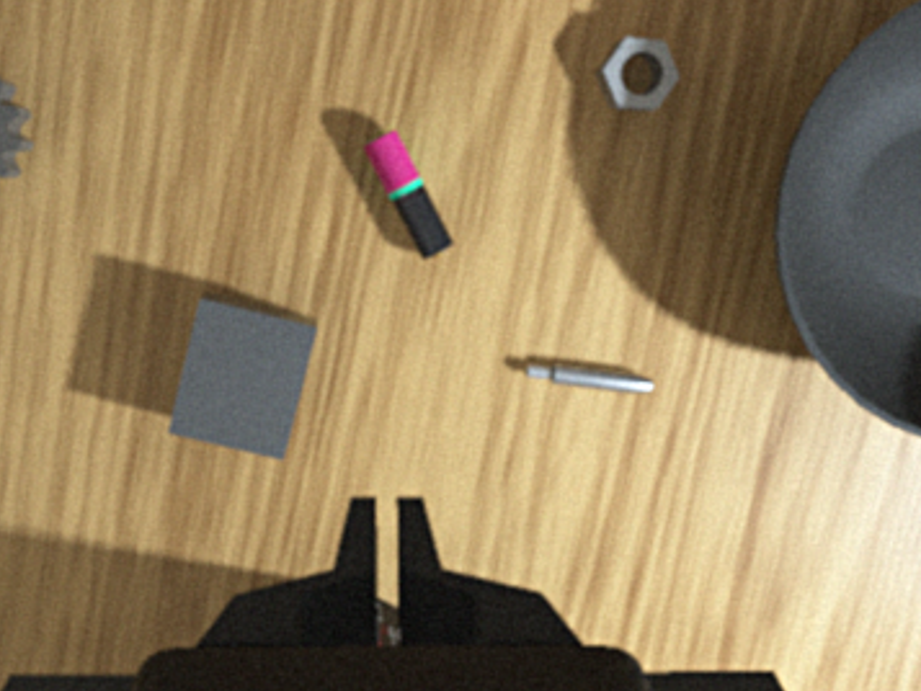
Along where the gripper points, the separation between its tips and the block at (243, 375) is 22.4 cm.
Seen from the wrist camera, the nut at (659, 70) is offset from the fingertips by 10.6 cm to the right.
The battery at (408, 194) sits 25.1 cm from the gripper's fingertips.
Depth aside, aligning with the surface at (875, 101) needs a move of 19.2 cm to the right and 4.6 cm up.
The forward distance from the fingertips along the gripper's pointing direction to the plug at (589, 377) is 24.9 cm.
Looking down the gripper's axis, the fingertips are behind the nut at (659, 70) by 27.0 cm.
